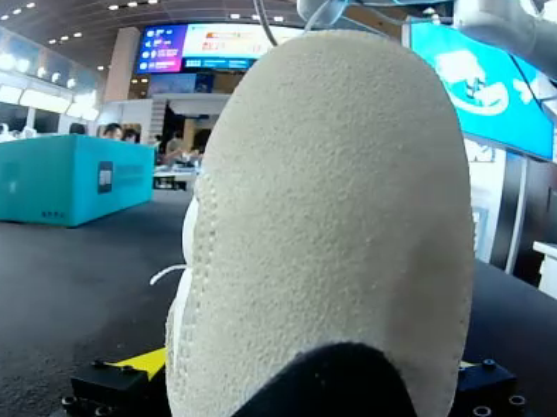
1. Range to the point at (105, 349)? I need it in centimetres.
13.1cm
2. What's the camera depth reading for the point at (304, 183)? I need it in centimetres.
5.3cm
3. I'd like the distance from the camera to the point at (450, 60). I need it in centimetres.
132.8cm
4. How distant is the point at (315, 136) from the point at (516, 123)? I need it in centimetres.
191.0cm
